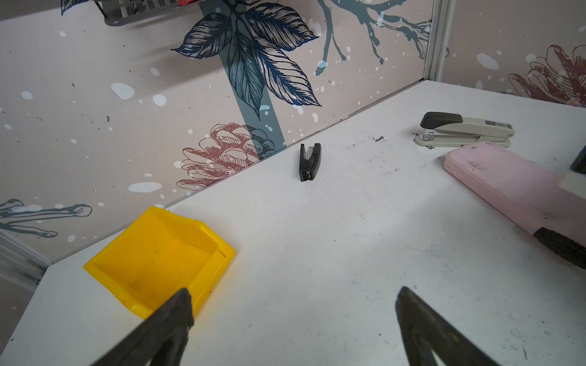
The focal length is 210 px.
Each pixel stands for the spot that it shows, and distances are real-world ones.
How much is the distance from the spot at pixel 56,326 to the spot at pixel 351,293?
46.9 cm.
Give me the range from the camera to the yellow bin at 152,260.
37.9 cm.
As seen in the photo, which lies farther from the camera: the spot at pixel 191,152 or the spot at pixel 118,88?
The spot at pixel 191,152.
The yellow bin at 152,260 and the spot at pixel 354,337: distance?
35.9 cm.
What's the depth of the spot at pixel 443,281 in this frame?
25.3 cm.
